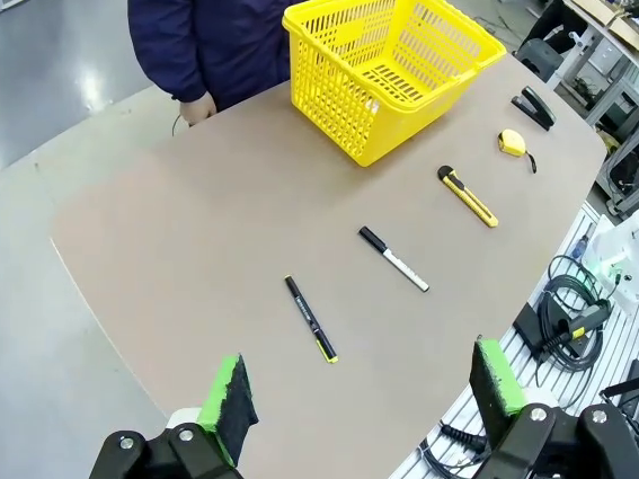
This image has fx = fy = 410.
I'm wondering how far the basket @ (390, 61) is from pixel (485, 293). Use metres.
Answer:
0.531 m.
What is the distance between the camera and pixel (357, 52) (metres)?
Answer:
0.753 m.
Tell me which of pixel (108, 230) and the basket @ (390, 61) is more distant from the lens.
Answer:
The basket @ (390, 61).
Give the depth of pixel (242, 272) relative to the camera. Use metres.
Answer:
0.556 m.
Pixel (408, 381) is how far from the camera (metres)?
Answer:
0.530 m.
Pixel (54, 189) vs pixel (310, 148): is the first one farther from the camera? Answer yes or no.
Answer:
Yes.
what's the real distance pixel (242, 272) to pixel (54, 189)
Use metres.
Answer:
1.390 m.
Where along the depth axis is pixel (485, 293), counting from the camera (metres)?
Answer:
0.621 m.
